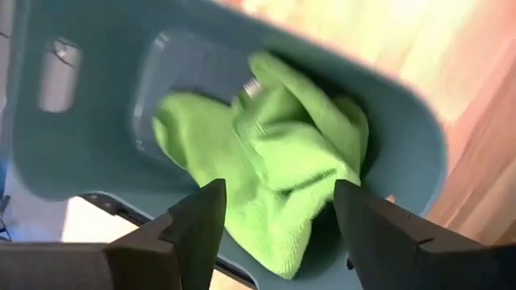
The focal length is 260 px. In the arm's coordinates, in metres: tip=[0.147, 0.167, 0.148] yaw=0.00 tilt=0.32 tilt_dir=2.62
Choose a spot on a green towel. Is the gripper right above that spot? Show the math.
Green towel: pixel (293, 161)
Going straight down, the gripper lands at: (304, 155)
Gap right in the image ~ -0.008 m
Gap up in the image ~ -0.006 m
Image right, in the arm's axes = (cos(yaw), sin(yaw)) = (cos(0.00), sin(0.00)) = (1.000, 0.000)
Image up, in the arm's axes = (-sin(yaw), cos(yaw)) = (0.000, 1.000)
Move = gap right * image right + gap up * image up = -0.008 * (1.000, 0.000) + (-0.006) * (0.000, 1.000) = (-0.008, -0.006) m
Target = tip + move = (0.147, 0.167) + (-0.008, -0.006) = (0.139, 0.161) m
Length of the move = sqrt((-0.008)**2 + (-0.006)**2) = 0.010 m
Lined up (within 0.02 m)? 0.010 < 0.02, so yes
